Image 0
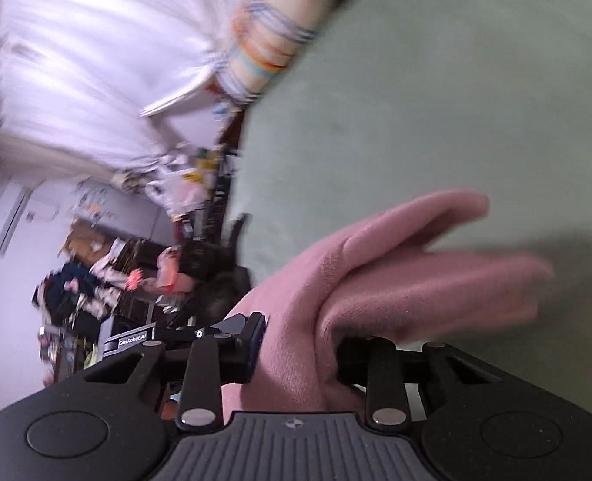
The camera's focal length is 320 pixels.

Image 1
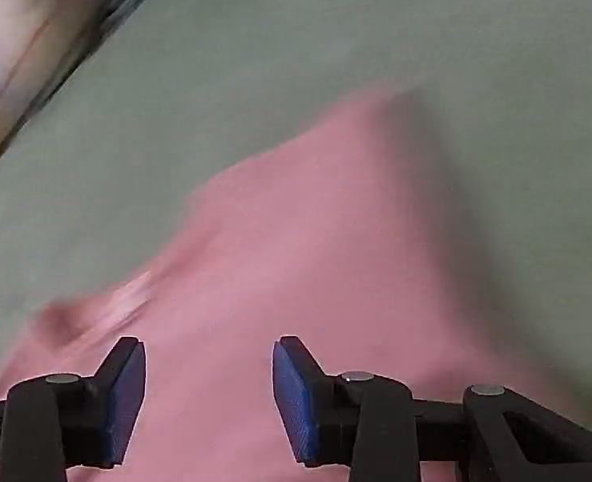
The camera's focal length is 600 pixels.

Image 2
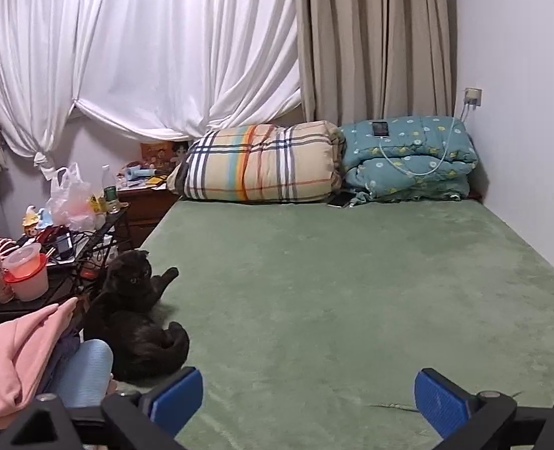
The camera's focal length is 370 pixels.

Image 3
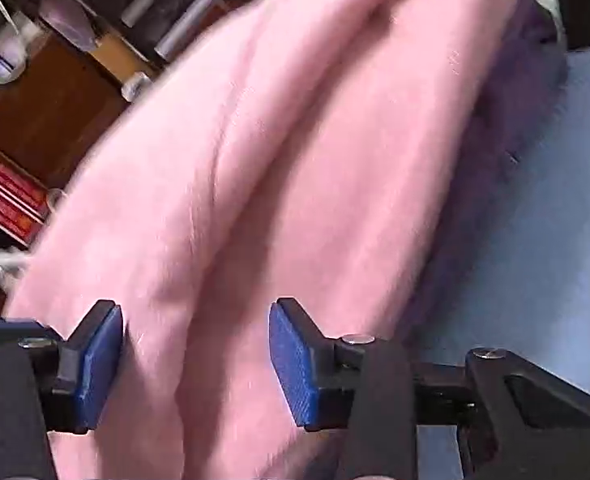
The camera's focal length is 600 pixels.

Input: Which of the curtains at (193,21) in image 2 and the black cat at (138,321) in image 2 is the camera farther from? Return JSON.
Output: {"result": "curtains"}
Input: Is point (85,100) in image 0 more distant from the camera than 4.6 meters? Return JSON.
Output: {"result": false}
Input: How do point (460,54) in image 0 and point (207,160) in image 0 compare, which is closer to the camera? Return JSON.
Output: {"result": "point (460,54) in image 0"}
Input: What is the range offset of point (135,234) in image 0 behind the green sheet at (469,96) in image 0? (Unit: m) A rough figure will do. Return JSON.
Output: {"result_m": 2.2}
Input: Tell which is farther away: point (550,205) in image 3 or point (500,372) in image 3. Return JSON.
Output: {"result": "point (550,205) in image 3"}
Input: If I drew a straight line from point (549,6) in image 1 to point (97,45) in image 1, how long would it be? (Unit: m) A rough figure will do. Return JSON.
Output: {"result_m": 1.0}
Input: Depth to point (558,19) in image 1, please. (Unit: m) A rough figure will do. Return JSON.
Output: {"result_m": 0.3}
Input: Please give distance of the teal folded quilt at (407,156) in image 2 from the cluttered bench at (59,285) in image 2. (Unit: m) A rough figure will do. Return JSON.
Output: {"result_m": 1.5}
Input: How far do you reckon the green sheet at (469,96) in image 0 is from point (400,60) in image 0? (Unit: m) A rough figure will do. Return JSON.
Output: {"result_m": 0.2}
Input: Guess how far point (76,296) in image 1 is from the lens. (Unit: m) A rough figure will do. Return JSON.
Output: {"result_m": 0.5}
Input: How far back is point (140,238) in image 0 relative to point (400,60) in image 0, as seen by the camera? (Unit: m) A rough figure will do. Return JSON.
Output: {"result_m": 2.1}
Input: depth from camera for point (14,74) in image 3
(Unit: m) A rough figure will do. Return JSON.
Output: {"result_m": 1.9}
